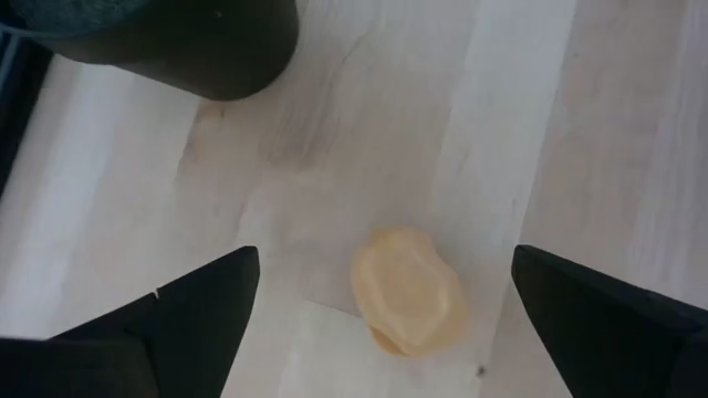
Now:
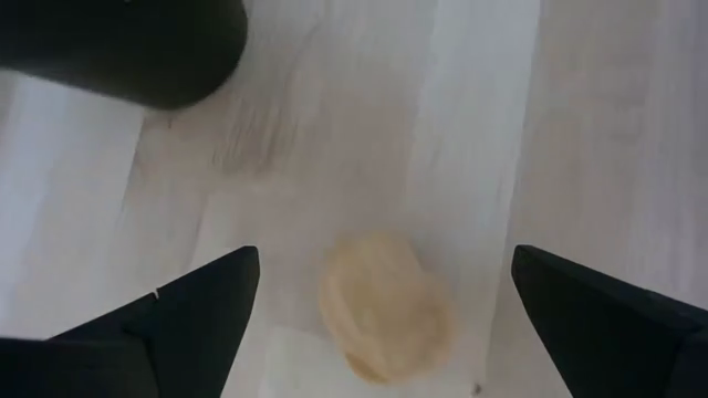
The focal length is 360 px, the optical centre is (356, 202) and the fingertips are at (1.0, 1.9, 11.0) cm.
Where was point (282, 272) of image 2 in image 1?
[316, 256]
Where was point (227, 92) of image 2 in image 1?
[277, 88]
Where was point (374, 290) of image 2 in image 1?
[400, 276]
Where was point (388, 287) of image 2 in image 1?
[412, 275]
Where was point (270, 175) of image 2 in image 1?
[311, 168]
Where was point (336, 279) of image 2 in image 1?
[367, 264]
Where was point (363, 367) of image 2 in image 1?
[386, 341]
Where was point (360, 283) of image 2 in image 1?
[386, 270]
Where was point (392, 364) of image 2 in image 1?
[411, 341]
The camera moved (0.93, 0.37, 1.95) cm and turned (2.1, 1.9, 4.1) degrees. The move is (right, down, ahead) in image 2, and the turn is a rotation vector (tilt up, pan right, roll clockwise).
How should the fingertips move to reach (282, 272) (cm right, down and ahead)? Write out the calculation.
In image 1: (316, 256)
Lens distortion: small
With the camera's turn undone = (316, 256) rotated by (-2.1, -1.9, -4.1) degrees = (308, 273)
Shift in x = 308 - 282 = 26 px
Pixels from centre = 308 - 356 = -48 px
Depth = (focal length * move right - pixels from centre * move ahead) / shift = (360 * 0.93 - (-48) * 1.95) / 26 = (334.8 - (-93.6)) / 26 = 428.4 / 26 = 16.5 cm
Right of the camera = (x - centre x) * depth / focal length = (282 - 356) * 16.5 / 360 = -3.4 cm
Down from the camera = (y - centre y) * depth / focal length = (272 - 202) * 16.5 / 360 = 3.2 cm
Offset = (right, down, depth) - fingertips = (-3.4, 3.2, 16.5) - (1.0, 1.9, 11.0) = (-4.4, 1.3, 5.5) cm
Between the fingers? no
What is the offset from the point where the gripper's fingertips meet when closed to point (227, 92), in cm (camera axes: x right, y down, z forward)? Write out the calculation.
In image 1: (277, 88)
Lens distortion: small
With the camera's turn undone = (277, 88) rotated by (-2.1, -1.9, -4.1) degrees = (258, 108)
Shift in x = 258 - 227 = 31 px
Pixels from centre = 258 - 356 = -98 px
Depth = (focal length * move right - pixels from centre * move ahead) / shift = (360 * 0.93 - (-98) * 1.95) / 31 = (334.8 - (-191.1)) / 31 = 525.9 / 31 = 17.0 cm
Right of the camera: about -6.2 cm
Down from the camera: about -5.3 cm
Offset = (right, down, depth) - fingertips = (-6.2, -5.3, 17.0) - (1.0, 1.9, 11.0) = (-7.2, -7.2, 6.0) cm
Between the fingers? no
